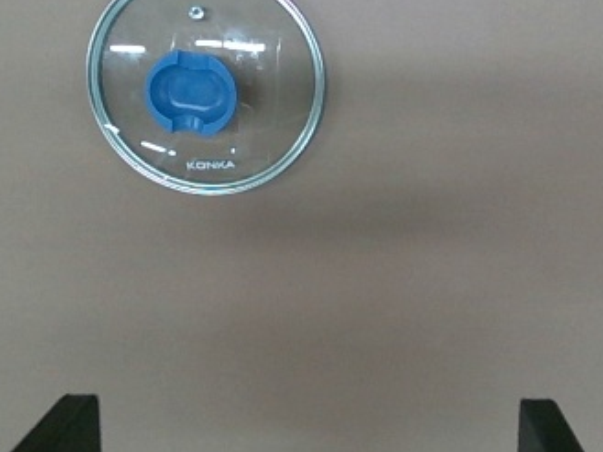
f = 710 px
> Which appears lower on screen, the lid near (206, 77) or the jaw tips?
The jaw tips.
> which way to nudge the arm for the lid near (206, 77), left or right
Left.
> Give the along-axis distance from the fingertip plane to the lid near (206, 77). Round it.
31 centimeters.
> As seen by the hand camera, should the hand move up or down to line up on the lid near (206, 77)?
Up.
